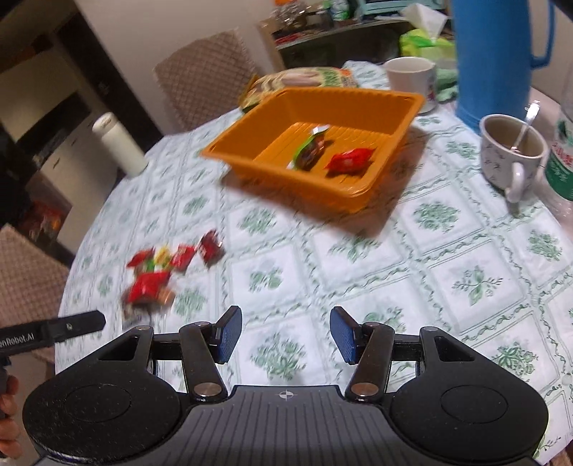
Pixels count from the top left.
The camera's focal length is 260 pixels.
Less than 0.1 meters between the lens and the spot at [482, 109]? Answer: Nope
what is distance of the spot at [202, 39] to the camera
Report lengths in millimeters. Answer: 857 millimeters
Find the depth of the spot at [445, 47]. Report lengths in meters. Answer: 0.377 meters
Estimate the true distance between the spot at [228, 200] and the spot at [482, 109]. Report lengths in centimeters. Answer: 40.8 centimeters
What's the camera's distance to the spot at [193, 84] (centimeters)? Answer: 99.3 centimeters
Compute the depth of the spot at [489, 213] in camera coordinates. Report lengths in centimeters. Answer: 23.1 centimeters
